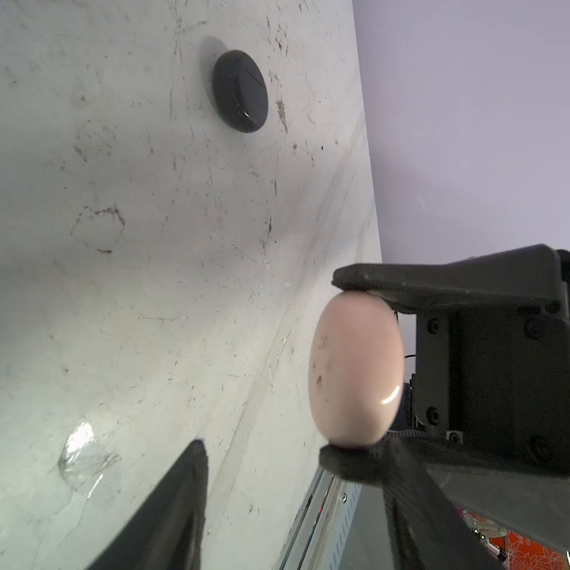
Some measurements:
In the gripper frame, what's the up/down move from the current aim to the black case at (241, 90), in m? Positive means up. Answer: 0.089
0.4m forward along the gripper axis — would that still leave it short of the black case at (241, 90)? Reply YES or NO. Answer: NO
to reach the black case at (241, 90) do the jaws go right? Reply YES or NO. Answer: NO
